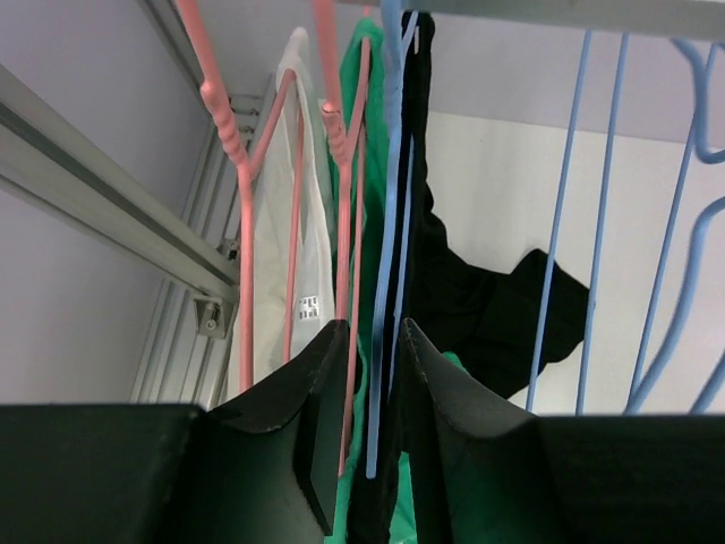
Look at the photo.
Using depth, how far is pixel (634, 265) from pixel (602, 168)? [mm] roughly 141 mm
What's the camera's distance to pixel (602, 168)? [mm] roughly 600 mm
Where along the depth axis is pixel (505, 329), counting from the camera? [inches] roughly 20.0 in
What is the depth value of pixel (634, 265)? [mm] roughly 562 mm
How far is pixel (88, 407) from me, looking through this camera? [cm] roughly 3.5 cm
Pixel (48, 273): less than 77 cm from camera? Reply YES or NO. YES
